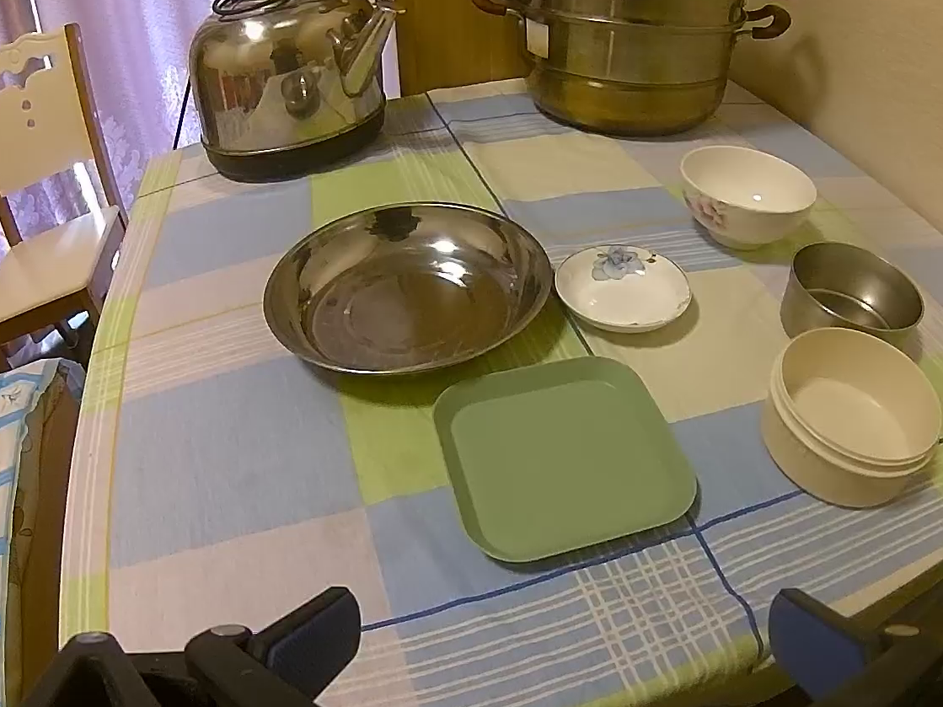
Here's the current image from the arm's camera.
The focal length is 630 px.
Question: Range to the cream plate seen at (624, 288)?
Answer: Maybe 492 mm.

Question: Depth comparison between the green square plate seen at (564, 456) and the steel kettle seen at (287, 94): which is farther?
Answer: Looks like the steel kettle.

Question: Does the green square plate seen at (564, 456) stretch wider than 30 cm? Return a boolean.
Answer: False

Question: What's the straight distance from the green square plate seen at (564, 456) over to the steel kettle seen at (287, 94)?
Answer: That's roughly 493 mm.

